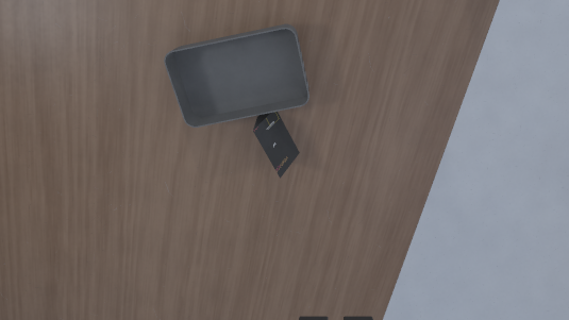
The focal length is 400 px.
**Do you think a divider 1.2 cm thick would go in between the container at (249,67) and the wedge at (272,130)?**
no

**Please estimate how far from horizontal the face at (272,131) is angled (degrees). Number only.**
63

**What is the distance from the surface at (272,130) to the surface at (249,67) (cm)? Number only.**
7.8

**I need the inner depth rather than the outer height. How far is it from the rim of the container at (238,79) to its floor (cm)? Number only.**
3.3

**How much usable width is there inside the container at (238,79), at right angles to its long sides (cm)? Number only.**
8.6

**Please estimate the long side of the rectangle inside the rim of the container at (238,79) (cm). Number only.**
14.3

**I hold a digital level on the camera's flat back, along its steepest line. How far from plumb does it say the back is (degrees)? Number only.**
65

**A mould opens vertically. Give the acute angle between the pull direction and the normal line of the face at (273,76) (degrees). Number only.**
0

